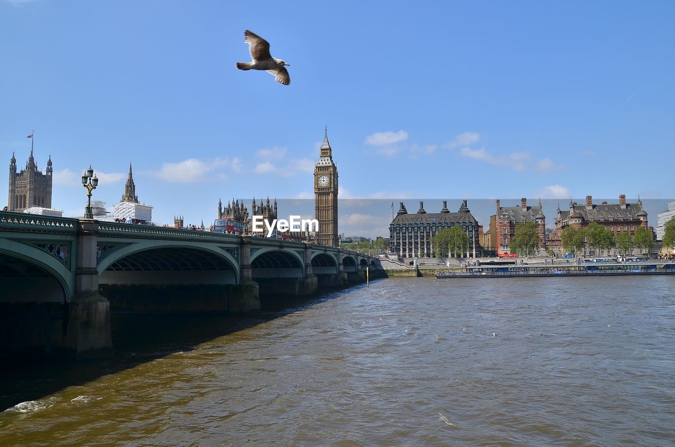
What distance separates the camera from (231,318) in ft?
131

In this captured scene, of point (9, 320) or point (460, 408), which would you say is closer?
point (460, 408)

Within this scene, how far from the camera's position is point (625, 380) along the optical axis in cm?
1848

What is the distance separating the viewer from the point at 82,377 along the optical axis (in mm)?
19938

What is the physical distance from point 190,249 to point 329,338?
43.2 feet

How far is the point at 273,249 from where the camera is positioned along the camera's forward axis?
165ft

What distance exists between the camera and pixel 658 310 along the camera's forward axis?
3984cm

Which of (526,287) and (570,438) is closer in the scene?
(570,438)

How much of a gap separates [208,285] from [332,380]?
26330 millimetres

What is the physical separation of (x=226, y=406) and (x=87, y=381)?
7.05 meters

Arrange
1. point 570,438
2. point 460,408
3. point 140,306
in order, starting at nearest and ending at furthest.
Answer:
1. point 570,438
2. point 460,408
3. point 140,306

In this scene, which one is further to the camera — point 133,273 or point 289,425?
point 133,273

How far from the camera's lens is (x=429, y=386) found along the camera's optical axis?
59.5ft

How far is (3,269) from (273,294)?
39.8m

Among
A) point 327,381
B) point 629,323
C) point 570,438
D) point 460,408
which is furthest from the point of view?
point 629,323

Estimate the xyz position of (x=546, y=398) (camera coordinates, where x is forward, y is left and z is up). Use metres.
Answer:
(16.44, -7.14, -5.97)

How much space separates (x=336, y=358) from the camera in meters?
23.4

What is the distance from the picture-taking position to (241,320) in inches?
1524

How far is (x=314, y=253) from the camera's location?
68.7 metres

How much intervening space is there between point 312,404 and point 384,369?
5359 millimetres

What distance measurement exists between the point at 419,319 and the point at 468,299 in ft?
64.2

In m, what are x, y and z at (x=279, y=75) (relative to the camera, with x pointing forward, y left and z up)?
(10.73, 1.30, 3.31)

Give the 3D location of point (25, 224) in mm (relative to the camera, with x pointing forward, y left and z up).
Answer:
(19703, 12797, -54)
